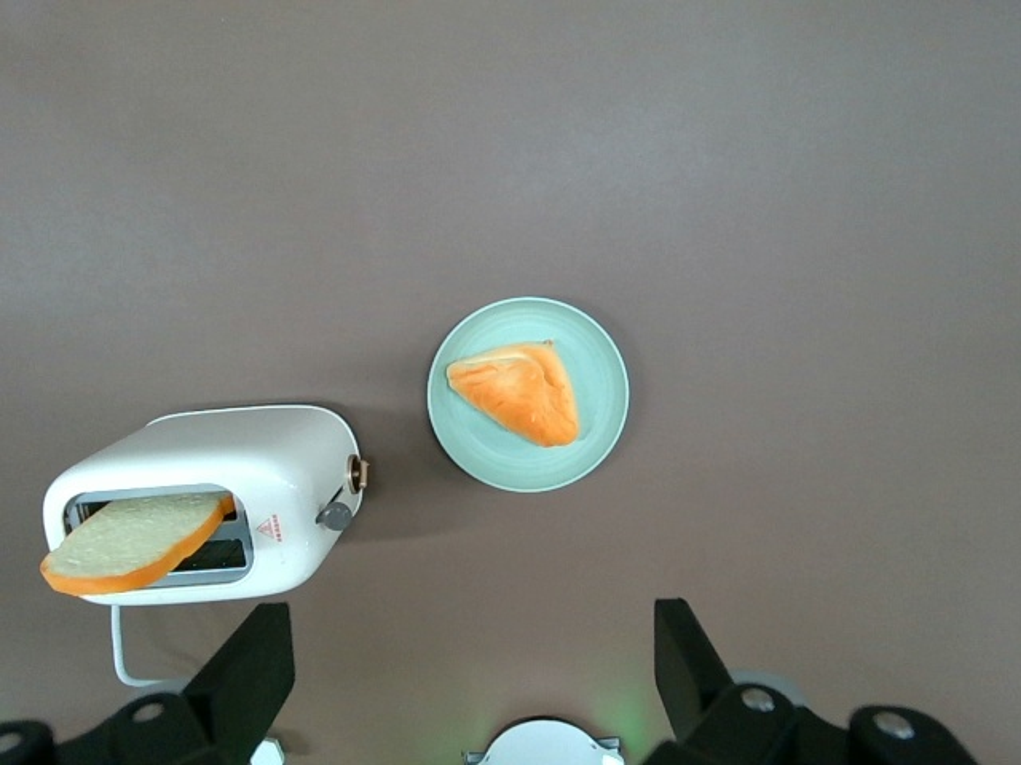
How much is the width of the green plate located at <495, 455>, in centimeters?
Around 19.9 cm.
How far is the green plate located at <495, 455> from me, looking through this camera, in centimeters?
Around 63.3 cm.
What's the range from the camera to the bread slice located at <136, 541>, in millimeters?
Around 454 mm.
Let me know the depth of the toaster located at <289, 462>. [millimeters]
Around 503 mm.
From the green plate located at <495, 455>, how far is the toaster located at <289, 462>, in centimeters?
Around 21.0 cm.
